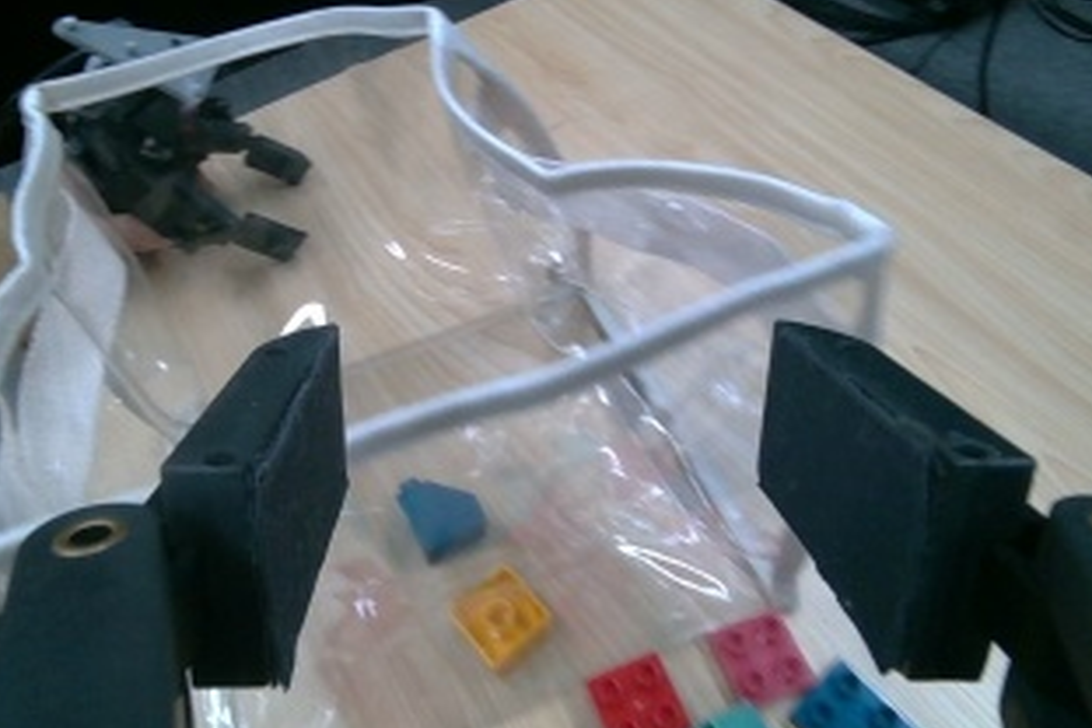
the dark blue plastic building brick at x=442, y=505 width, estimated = 3 cm
